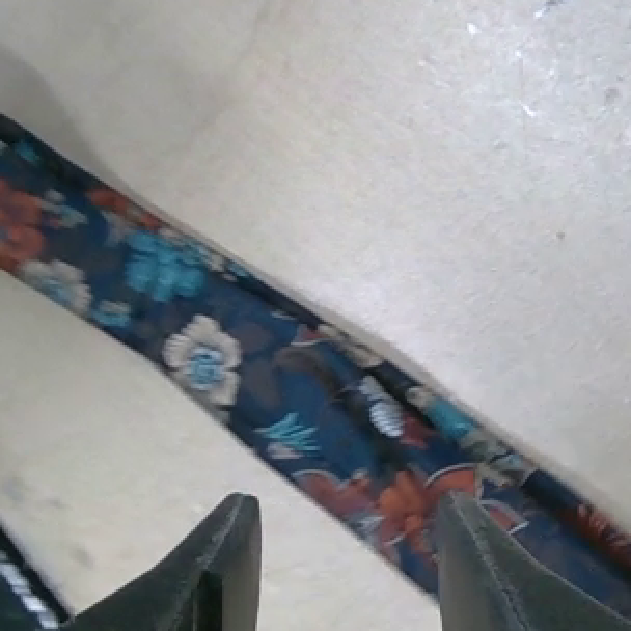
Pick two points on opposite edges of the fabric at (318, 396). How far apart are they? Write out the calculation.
Real size ≈ 3.9 cm
Edge pixels: (270, 463), (358, 342)
Size in pixels = sqrt((358 - 270)^2 + (463 - 342)^2) = 150 px
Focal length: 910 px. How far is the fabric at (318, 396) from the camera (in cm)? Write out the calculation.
Distance from the camera = focal length * real size / size in pixels = 910 * 3.9 / 150 = 23.7 cm
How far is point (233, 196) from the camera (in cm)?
24.5
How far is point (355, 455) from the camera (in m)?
0.219
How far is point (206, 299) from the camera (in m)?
0.237
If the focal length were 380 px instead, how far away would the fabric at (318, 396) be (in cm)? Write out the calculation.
Distance from the camera = focal length * real size / size in pixels = 380 * 3.9 / 150 = 9.9 cm
